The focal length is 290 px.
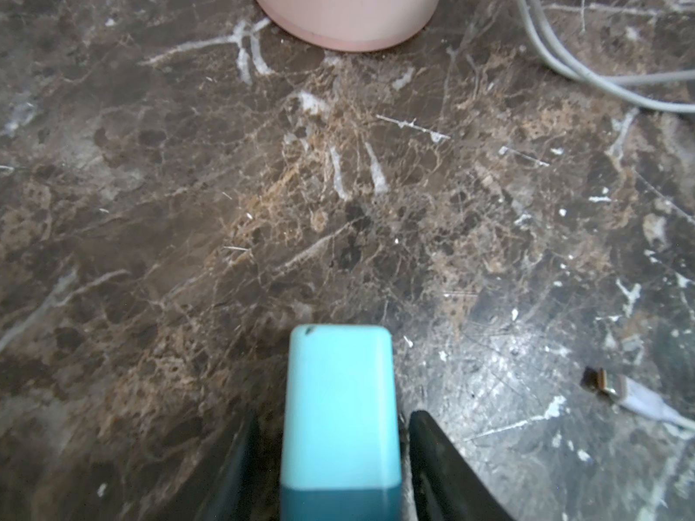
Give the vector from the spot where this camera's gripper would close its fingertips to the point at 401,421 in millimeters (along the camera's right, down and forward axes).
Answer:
(24, 4, 10)

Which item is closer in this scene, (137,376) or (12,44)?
(137,376)

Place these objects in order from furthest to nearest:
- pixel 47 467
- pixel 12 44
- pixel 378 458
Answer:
pixel 12 44 → pixel 47 467 → pixel 378 458

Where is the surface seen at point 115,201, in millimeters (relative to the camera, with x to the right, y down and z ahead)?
(-91, -22, 110)

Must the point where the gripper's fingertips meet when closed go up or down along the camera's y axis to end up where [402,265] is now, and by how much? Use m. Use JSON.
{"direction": "up", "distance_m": 0.048}

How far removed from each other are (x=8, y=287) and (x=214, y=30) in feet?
0.43

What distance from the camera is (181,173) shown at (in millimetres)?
116

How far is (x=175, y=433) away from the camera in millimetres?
95

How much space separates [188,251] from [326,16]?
0.11 meters

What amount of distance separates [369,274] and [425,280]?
0.074ft

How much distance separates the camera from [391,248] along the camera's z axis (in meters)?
0.12

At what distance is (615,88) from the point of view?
0.15 meters

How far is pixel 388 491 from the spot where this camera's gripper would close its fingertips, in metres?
0.03

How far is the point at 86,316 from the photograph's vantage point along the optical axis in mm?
99

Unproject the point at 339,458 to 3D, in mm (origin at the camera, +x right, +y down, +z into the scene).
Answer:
(-2, 41, 65)

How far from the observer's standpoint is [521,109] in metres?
0.15

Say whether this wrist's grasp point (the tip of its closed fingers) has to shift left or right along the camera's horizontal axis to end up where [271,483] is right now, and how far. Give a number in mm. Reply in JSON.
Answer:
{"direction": "left", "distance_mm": 20}

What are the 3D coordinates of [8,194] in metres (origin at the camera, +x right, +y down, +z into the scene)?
(-0.131, -0.024, 0.105)

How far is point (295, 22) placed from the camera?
0.430 ft

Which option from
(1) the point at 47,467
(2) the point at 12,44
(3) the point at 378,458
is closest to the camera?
(3) the point at 378,458

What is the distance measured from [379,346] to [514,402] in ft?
0.24

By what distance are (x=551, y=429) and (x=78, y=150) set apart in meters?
0.21

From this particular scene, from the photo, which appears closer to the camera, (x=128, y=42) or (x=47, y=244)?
(x=47, y=244)

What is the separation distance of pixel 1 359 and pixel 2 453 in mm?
28

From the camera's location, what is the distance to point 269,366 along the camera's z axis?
104 mm

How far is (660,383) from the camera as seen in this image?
12.2 centimetres

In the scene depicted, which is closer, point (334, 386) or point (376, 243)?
point (334, 386)
